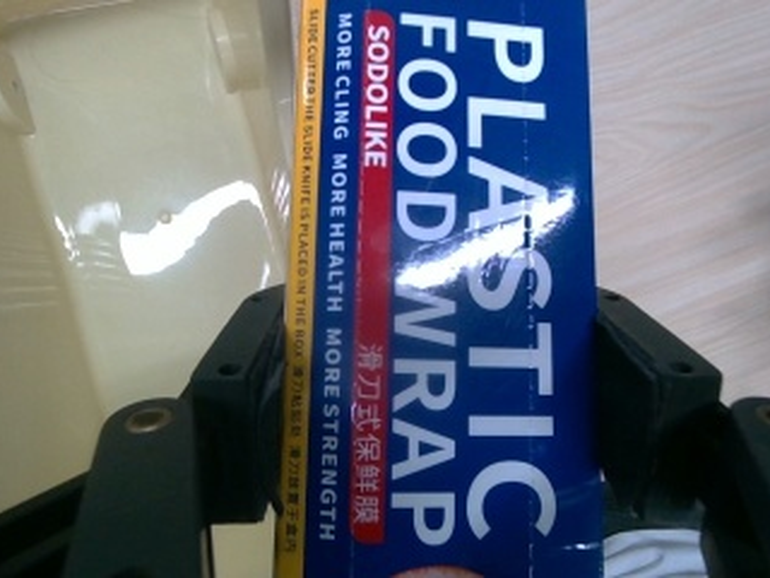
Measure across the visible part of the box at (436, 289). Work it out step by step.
Real size ≈ 5.4 cm
Edge pixels: (287, 289), (593, 289)
Size in pixels = 593 - 287 = 306 px
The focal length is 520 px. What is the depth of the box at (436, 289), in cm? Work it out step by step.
Distance from the camera = focal length · real size / size in pixels = 520 · 5.4 / 306 = 9.2 cm
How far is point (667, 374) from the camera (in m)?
0.07
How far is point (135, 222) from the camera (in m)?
0.33
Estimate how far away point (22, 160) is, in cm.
31.7
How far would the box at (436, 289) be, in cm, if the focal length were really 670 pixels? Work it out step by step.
Distance from the camera = focal length · real size / size in pixels = 670 · 5.4 / 306 = 11.8 cm
